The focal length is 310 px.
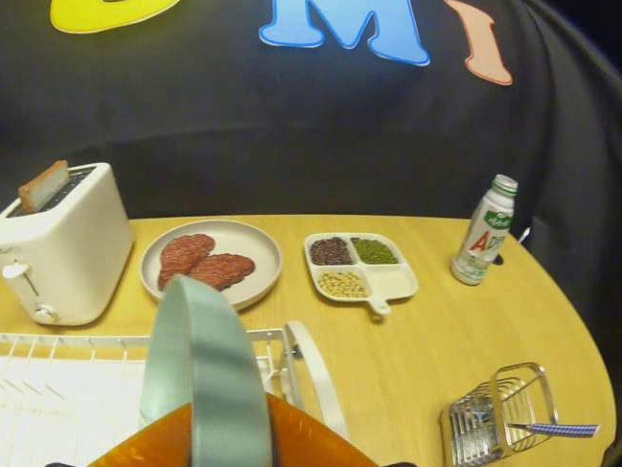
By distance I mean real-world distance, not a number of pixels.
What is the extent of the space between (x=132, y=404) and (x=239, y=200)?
481 mm

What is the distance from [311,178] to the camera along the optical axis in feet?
2.090

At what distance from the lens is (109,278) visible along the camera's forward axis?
0.345 m

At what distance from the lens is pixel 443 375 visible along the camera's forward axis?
316 mm

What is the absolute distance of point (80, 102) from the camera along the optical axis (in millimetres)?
427

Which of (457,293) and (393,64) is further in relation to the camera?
(393,64)

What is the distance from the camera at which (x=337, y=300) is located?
403 millimetres

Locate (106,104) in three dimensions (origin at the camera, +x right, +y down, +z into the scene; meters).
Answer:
(-0.351, -0.297, 0.448)

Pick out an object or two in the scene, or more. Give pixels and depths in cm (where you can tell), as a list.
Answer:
- small bottle (485, 230): 43.4 cm
- spoon (559, 430)
- white toaster (60, 249): 25.2 cm
- wooden table (428, 350): 35.3 cm
- pale green plate (214, 408): 7.6 cm
- small wire basket (495, 417)

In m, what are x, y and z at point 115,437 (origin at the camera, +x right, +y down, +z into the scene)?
(-0.168, 0.211, 0.184)

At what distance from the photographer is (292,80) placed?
527 millimetres

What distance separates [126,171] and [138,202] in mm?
81

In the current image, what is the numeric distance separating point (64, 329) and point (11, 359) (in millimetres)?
93

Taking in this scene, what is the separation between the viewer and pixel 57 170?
1.072ft

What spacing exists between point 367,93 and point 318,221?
0.323 m

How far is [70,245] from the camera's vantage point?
263 mm

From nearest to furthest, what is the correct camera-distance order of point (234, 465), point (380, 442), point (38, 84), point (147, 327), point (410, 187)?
point (234, 465) → point (380, 442) → point (147, 327) → point (38, 84) → point (410, 187)

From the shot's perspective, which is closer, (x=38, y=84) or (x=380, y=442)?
(x=380, y=442)
